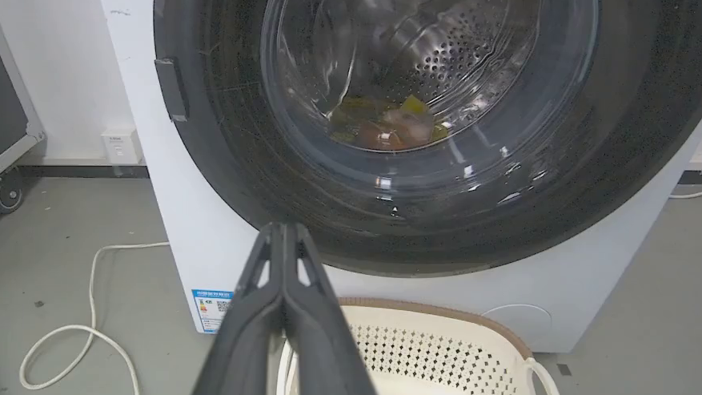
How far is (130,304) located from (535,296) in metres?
0.714

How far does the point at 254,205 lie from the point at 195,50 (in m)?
0.178

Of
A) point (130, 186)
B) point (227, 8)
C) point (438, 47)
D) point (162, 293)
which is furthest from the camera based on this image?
point (130, 186)

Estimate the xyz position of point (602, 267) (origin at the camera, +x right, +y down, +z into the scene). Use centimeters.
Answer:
(32.2, 9.1, 55.0)

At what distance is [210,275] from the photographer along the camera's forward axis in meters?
0.560

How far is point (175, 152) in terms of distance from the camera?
441 millimetres

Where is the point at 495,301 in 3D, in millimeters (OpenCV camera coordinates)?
(203, 149, 588)

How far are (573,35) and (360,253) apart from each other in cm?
30.4

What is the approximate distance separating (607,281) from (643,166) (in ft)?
0.729

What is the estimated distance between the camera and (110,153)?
41.01 inches

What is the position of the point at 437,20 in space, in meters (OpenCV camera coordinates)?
(0.083, -0.173, 0.404)

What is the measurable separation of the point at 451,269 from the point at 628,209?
21.5 cm

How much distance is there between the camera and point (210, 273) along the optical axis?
55.8 centimetres

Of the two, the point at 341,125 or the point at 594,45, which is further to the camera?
the point at 341,125

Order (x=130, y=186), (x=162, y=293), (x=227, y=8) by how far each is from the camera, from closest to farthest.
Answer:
(x=227, y=8), (x=162, y=293), (x=130, y=186)

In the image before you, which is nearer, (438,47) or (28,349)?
(438,47)

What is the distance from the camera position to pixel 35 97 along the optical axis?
95.2cm

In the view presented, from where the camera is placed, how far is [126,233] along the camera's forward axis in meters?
0.903

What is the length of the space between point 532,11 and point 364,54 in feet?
0.521

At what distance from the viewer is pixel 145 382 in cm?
59.4

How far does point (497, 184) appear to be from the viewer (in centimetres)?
44.6

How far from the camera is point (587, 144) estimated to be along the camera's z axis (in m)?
0.409

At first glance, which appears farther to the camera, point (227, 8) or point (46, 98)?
point (46, 98)
